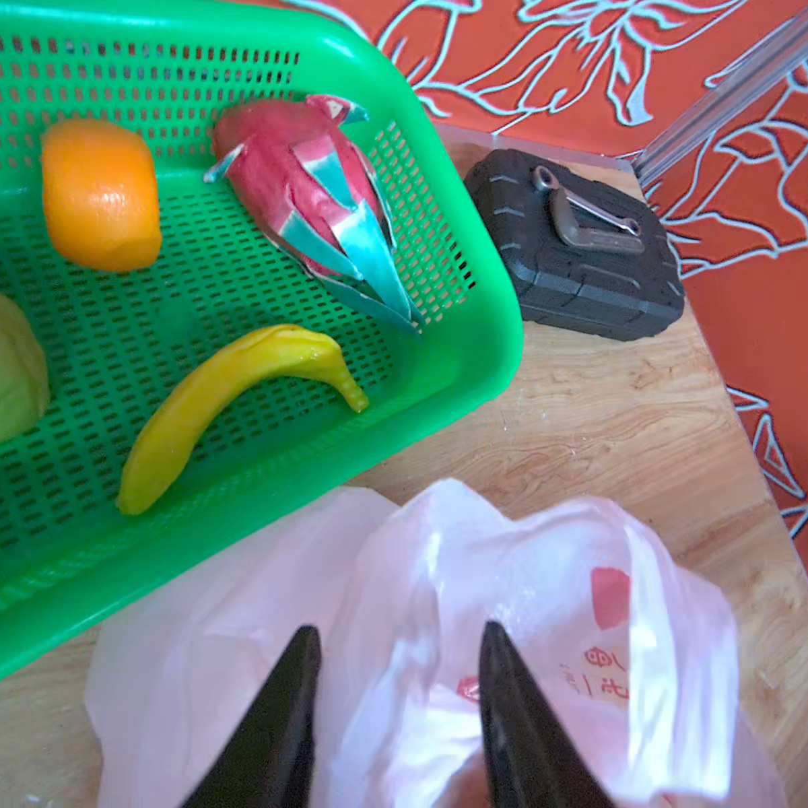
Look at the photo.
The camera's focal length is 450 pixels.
Robot, how far forward along the gripper's axis is the black case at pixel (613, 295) from your fingertips? Use a full sentence. For the fingertips to be even with the black case, the arm must advance 34.7 cm.
Please state the horizontal and vertical adjustment that aligns the gripper's axis with the large orange. Use a full sentence. To aim the arm at the large orange, jog it 15.1 cm to the left and 8.1 cm up.
Along the line the hand is pointing, how far ahead of the fingertips does the banana lie? Use a full sentence. Ignoring sideways offset, the banana is ahead of the fingertips along the tool axis by 20.1 cm.
Need the left-right offset of the banana wrt the fingertips. Use a full sentence. Compared with the fingertips, the banana sits off to the side by 6.9 cm to the left.
